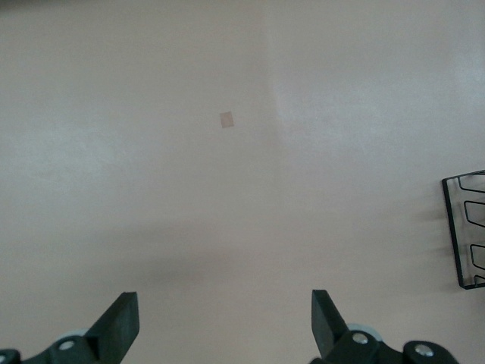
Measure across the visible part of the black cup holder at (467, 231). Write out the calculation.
True span ≈ 22.8 cm
Opposite edges: (463, 174), (463, 288)
Span in the image = 288 − 174 = 114 px
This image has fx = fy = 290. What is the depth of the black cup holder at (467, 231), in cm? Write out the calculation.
Distance from the camera = focal length × true span ÷ span in the image = 290 × 22.8 ÷ 114 = 58.0 cm
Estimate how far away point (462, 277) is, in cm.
58.4
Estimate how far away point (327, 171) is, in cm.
58.0
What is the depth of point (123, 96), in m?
0.582
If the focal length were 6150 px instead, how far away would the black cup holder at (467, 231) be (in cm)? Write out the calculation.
Distance from the camera = focal length × true span ÷ span in the image = 6150 × 22.8 ÷ 114 = 1230.0 cm
